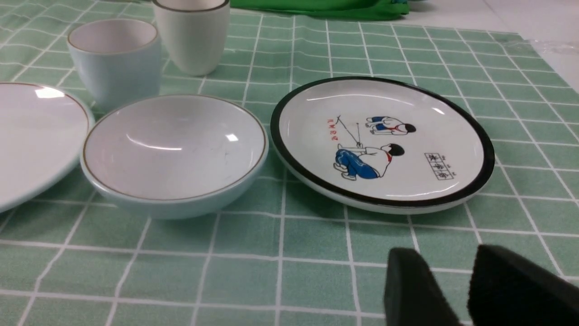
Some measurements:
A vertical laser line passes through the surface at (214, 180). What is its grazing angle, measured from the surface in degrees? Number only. 67
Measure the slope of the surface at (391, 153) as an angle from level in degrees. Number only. 0
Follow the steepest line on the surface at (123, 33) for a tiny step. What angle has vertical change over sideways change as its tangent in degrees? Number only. 58
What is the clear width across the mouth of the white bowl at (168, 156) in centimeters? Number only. 13
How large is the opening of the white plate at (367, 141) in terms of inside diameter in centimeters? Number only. 18
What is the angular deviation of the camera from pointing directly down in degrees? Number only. 50
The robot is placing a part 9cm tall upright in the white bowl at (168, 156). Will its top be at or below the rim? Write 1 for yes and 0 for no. 0
